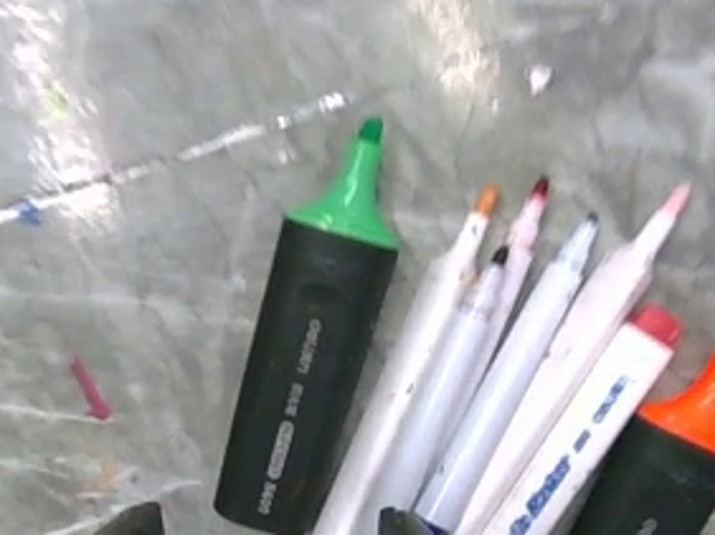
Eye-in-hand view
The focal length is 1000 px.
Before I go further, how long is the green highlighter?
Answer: 9.8 cm.
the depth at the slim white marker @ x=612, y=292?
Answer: 22.5 cm.
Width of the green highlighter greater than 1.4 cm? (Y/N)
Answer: Y.
